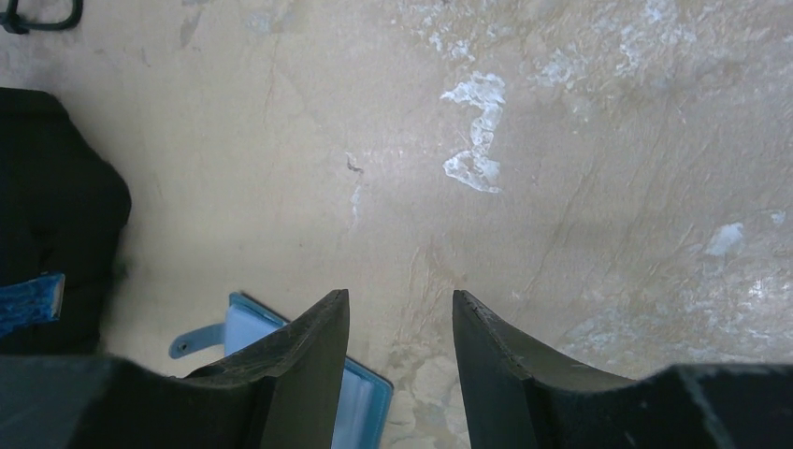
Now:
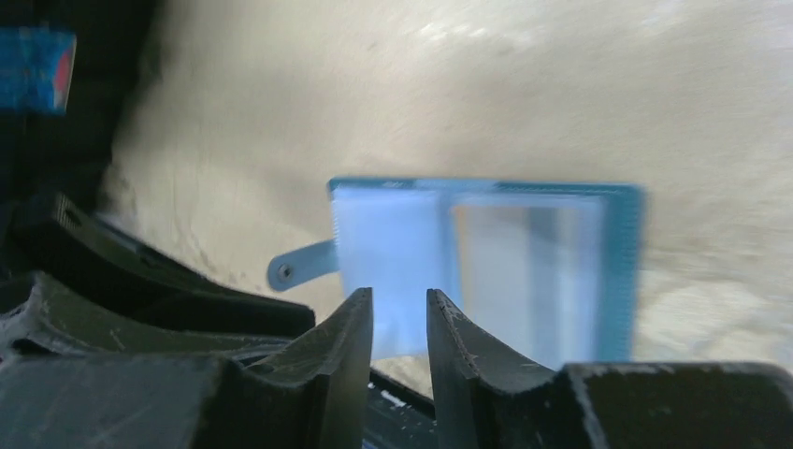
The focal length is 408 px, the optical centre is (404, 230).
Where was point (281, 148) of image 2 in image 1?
[207, 313]
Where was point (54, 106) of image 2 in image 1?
[51, 317]
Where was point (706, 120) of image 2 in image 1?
[394, 268]
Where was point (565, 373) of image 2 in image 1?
on the gripper
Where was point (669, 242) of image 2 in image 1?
[407, 336]
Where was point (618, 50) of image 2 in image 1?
[348, 238]
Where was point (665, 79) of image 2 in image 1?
[371, 250]
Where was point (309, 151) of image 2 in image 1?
[223, 313]
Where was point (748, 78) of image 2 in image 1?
[400, 246]
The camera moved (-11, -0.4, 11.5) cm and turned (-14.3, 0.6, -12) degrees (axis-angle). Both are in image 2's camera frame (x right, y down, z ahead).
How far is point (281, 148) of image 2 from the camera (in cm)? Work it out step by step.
In image 1: (207, 313)
Lens distortion: small
With the camera's turn undone = (207, 313) rotated by (14.3, -0.6, 12) degrees = (201, 168)
Disparity in x = 201 - 281 = -80 px
Pixels from centre = 201 - 404 = -203 px
Depth = (focal length · move right - pixels from centre · move ahead) / disparity = (408 · (-11) - (-203) · 11.5) / (-80) = (-4488 - (-2334.5)) / (-80) = -2153.5 / (-80) = 26.9 cm
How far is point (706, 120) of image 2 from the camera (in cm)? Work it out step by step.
In image 1: (394, 268)
Lens distortion: small
With the camera's turn undone = (394, 268) rotated by (14.3, -0.6, 12) degrees = (393, 163)
Disparity in x = 393 - 706 = -313 px
Pixels from centre = 393 - 404 = -11 px
Depth = (focal length · move right - pixels from centre · move ahead) / disparity = (408 · (-11) - (-11) · 11.5) / (-313) = (-4488 - (-126.5)) / (-313) = -4361.5 / (-313) = 13.9 cm
